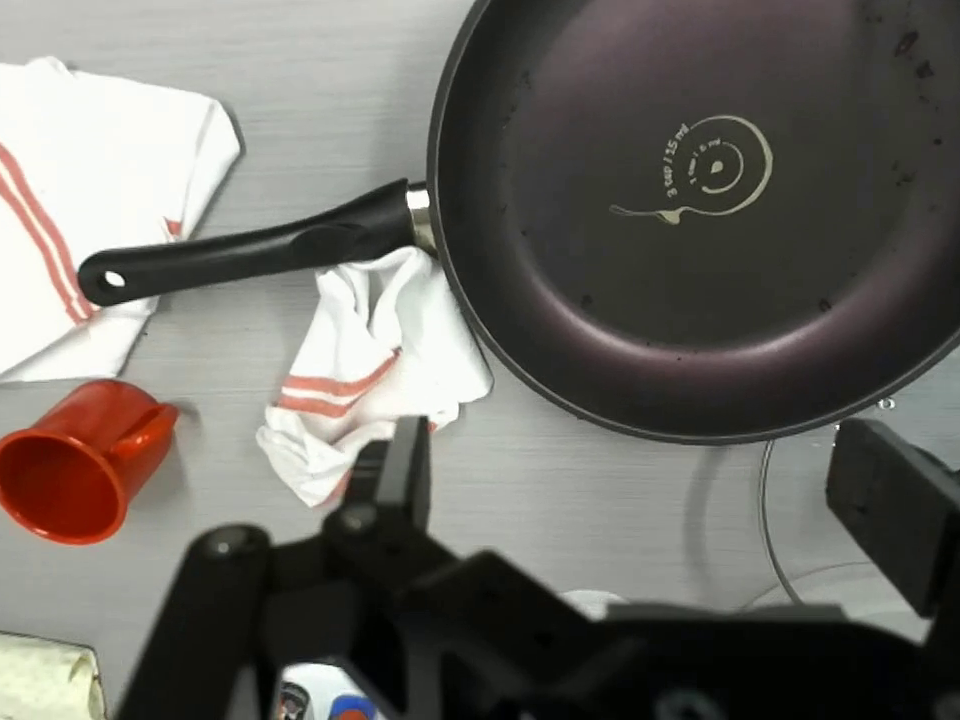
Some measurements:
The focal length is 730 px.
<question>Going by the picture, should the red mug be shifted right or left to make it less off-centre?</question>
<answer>right</answer>
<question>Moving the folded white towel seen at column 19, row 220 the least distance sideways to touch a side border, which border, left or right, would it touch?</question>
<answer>left</answer>
